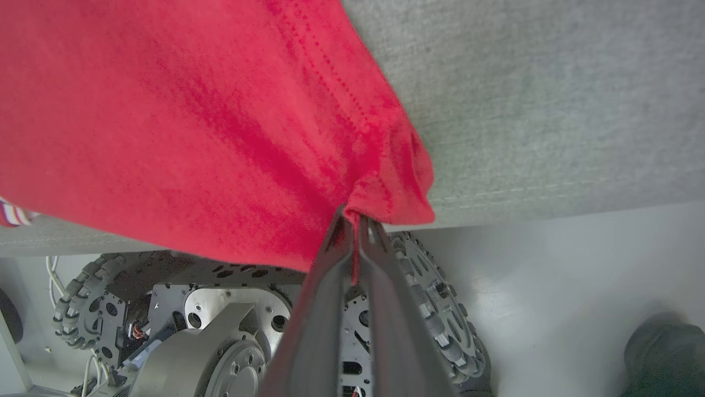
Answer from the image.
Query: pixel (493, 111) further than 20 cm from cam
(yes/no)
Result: no
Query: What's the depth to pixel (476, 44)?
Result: Pixel (476, 44) sits about 8.0 cm away.
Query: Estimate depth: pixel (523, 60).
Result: 7.9 cm, roughly.
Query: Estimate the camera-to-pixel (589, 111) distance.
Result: Roughly 8.1 cm from the viewpoint.
